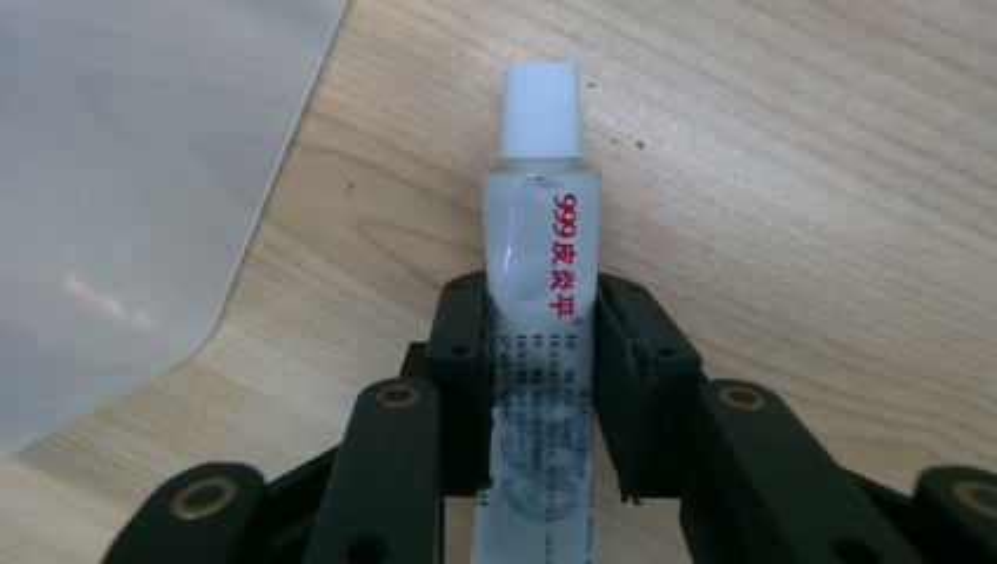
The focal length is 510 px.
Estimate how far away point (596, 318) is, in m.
0.09
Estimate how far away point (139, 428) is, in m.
0.12
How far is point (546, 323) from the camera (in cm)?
8.2
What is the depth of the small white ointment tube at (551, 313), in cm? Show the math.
True size ≈ 1.6 cm
Edge pixels: (492, 312), (593, 314)
Apparent size = √((593 - 492)² + (314 - 312)²) = 101 px
Depth = focal length · true size / apparent size = 510 · 1.6 / 101 = 8.1 cm
